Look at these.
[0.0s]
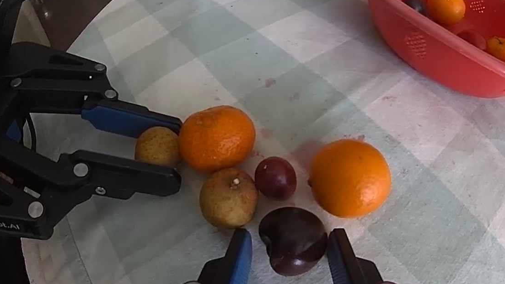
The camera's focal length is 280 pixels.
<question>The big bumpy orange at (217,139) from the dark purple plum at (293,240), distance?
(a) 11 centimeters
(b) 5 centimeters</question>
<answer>(b)</answer>
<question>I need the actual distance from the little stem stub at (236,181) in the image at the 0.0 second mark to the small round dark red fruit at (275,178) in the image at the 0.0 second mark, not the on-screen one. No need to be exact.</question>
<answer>2 centimeters.</answer>
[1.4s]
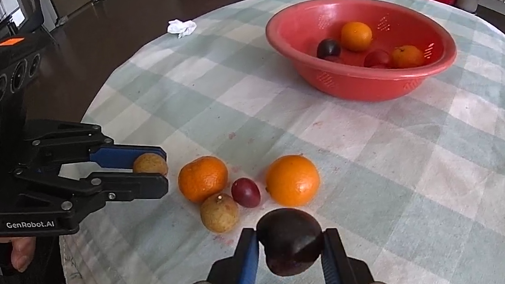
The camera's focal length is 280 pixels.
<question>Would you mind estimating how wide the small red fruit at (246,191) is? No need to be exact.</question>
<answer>2 centimeters.</answer>
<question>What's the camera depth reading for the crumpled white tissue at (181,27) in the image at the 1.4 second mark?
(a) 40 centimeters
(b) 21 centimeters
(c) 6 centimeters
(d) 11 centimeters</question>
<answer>(a)</answer>
